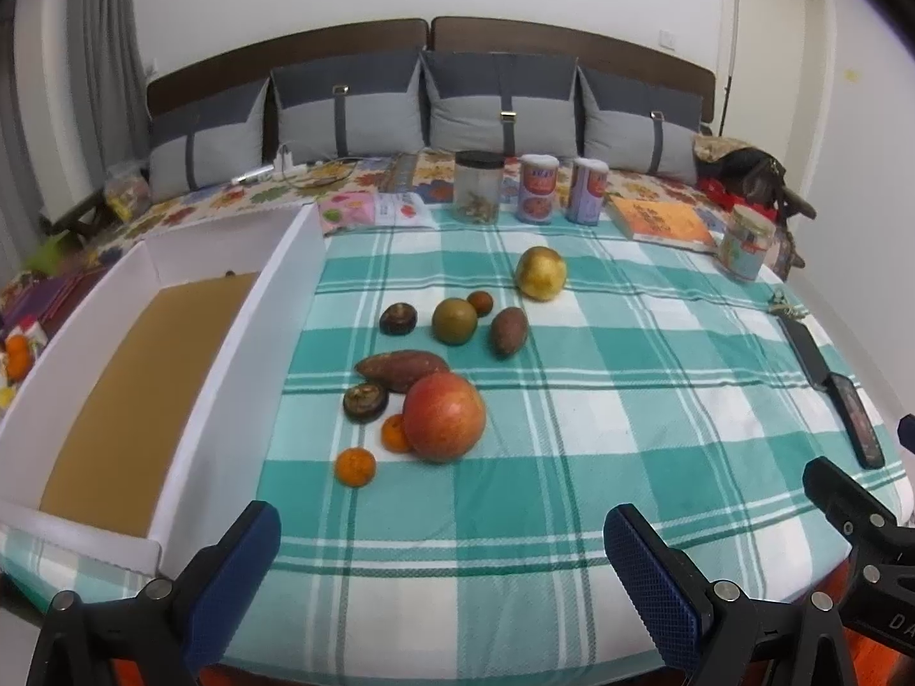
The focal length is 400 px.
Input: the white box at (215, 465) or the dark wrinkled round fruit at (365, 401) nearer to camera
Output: white box
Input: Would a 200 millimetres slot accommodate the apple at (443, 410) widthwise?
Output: Yes
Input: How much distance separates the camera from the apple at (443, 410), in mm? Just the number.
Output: 282
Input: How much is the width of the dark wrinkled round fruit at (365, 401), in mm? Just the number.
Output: 40
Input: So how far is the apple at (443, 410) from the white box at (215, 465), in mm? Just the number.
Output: 166
